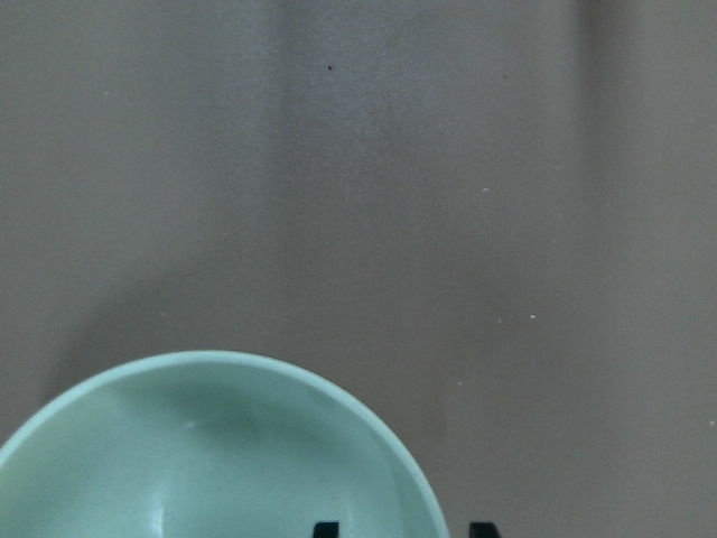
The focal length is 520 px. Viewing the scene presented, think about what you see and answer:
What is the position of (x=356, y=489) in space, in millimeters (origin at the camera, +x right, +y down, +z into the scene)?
(-1, 74, 173)

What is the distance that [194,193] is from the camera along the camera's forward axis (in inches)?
7.78

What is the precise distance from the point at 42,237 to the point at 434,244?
148mm

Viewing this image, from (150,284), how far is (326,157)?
82 mm

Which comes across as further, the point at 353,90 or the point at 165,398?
the point at 353,90

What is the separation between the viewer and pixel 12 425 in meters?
0.190

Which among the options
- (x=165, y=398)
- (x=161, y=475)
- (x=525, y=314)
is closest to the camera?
(x=165, y=398)

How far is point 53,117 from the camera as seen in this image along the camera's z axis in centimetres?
19.6

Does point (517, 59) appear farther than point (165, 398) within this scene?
Yes

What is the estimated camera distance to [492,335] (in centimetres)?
20.1

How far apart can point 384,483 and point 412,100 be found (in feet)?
0.459

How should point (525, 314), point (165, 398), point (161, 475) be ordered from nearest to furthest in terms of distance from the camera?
point (165, 398) < point (161, 475) < point (525, 314)

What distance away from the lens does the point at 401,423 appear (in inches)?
7.76

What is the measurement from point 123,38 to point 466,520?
0.743 feet

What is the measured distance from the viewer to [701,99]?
21.0cm

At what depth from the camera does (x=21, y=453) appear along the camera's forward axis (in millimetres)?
137

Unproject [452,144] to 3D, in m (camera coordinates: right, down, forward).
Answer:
(0.036, -0.049, 0.204)

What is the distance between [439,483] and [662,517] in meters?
0.089

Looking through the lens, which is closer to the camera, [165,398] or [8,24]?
[165,398]

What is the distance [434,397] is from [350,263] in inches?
2.38

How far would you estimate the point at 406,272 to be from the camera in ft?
0.657

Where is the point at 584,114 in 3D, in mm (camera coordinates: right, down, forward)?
(90, -61, 207)

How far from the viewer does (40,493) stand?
0.491ft
